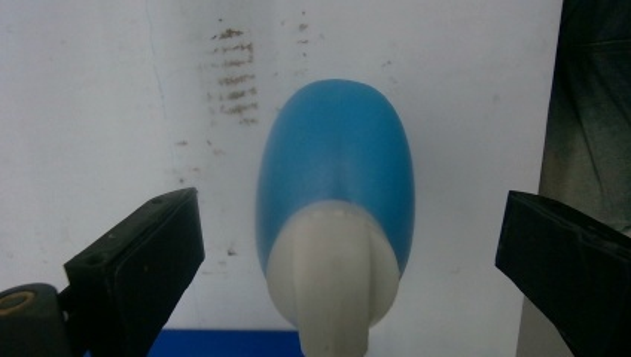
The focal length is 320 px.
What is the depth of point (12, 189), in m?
0.285
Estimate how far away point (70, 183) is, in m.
0.281
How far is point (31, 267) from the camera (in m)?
0.305
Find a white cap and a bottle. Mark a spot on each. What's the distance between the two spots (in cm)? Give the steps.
White cap: pixel (334, 274), depth ≈ 7.2 cm
Bottle: pixel (335, 192), depth ≈ 8.6 cm
Offset across the image ≈ 1.8 cm
Depth offset = 8.6 − 7.2 = 1.4 cm
Distance = √(offset across the image² + depth offset²) = √(1.8² + 1.4²) = 2.3 cm
